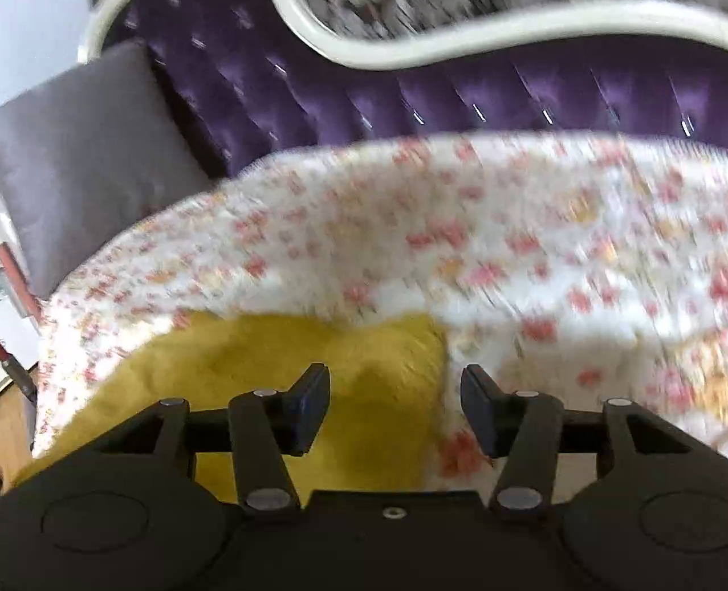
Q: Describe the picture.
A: A black gripper faces a bed with a floral cover, a mustard-yellow cloth, a grey cushion and a purple tufted headboard with a pale frame.
Q: depth of the grey cushion at <84, 154>
A: 53.5 centimetres
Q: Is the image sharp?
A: No, it's somewhat blurry
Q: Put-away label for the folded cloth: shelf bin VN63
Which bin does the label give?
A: The label gives bin VN63.
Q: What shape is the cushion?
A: Roughly square
